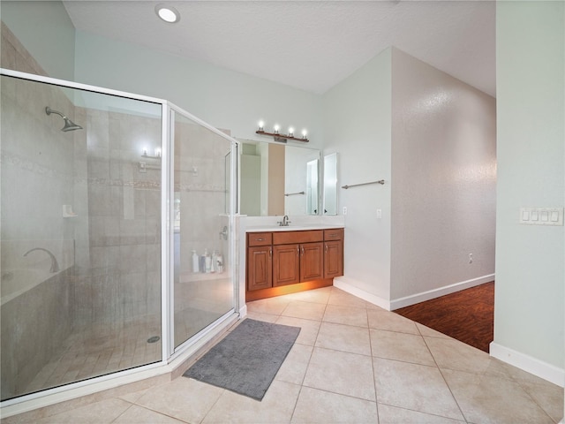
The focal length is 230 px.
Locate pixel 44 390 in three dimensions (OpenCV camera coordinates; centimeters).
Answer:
(-127, 96, 123)

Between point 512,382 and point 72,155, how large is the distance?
343cm

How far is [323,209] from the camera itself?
3434mm

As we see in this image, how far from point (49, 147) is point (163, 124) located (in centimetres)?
83

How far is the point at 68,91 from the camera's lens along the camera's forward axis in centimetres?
148

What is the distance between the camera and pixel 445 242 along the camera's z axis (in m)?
2.85

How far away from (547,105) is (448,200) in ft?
5.26

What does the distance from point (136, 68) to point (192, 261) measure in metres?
2.17

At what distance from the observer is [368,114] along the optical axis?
2725 mm

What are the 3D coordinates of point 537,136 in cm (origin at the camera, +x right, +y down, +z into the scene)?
(164, -49, 148)

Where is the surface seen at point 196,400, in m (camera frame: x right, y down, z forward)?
(-0.48, 1.05, 1.29)

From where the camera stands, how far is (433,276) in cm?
276

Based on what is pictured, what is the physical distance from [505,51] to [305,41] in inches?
65.8

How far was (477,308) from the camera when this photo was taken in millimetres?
2484

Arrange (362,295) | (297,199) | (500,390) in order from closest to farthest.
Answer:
(500,390)
(362,295)
(297,199)

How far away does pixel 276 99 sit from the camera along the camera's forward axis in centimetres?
321

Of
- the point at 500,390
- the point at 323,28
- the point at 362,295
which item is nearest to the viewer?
the point at 500,390

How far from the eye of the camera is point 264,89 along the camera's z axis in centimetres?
312

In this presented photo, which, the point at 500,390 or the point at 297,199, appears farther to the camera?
the point at 297,199

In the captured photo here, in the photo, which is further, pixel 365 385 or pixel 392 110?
pixel 392 110

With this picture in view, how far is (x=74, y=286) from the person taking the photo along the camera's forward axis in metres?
1.76

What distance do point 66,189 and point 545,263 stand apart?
130 inches

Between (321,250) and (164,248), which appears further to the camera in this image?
(321,250)
